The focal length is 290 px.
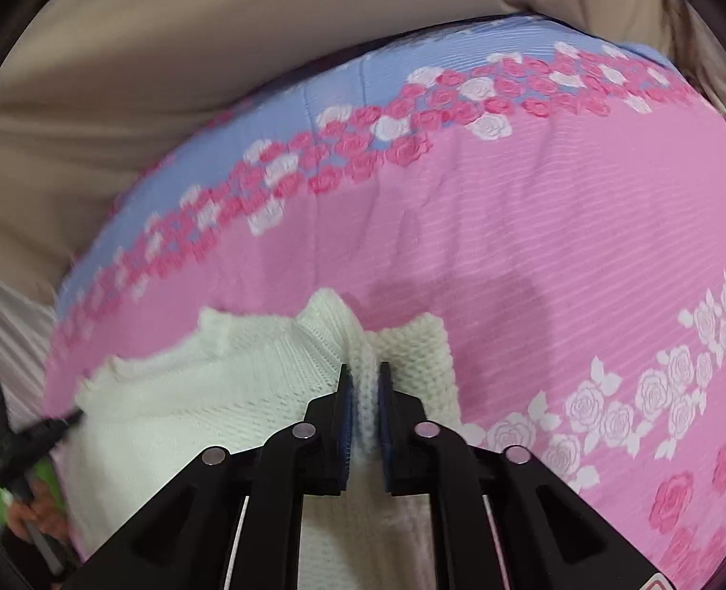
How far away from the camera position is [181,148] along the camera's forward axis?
42.4cm

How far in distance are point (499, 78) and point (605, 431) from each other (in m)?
0.295

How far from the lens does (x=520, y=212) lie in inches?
6.11

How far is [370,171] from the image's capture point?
208 mm

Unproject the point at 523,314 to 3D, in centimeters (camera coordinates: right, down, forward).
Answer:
(8.2, 0.9, 13.4)

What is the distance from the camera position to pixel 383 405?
9.2 centimetres

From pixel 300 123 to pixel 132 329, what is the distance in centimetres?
29.1

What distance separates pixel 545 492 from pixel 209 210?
33.2cm

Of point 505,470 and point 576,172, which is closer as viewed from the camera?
point 505,470

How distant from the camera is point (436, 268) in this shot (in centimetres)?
16.1

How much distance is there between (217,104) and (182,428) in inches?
19.70

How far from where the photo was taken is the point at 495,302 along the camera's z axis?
0.142 metres

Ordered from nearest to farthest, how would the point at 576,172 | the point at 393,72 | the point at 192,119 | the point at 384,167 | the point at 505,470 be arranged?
the point at 505,470
the point at 576,172
the point at 384,167
the point at 393,72
the point at 192,119

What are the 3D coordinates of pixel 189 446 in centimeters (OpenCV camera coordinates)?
(-11.9, 10.2, 15.6)

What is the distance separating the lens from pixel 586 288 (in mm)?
125

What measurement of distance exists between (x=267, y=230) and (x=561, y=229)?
208mm

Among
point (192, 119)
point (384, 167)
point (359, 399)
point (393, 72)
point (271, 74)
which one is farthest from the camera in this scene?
point (192, 119)

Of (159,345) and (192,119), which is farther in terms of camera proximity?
(192,119)

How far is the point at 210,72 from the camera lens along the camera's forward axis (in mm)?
298

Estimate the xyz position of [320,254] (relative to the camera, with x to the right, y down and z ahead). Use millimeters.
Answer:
(-28, -27, 194)

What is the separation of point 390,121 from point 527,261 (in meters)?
0.170

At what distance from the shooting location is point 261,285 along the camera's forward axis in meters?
0.203

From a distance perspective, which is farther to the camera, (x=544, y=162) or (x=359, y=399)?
(x=544, y=162)
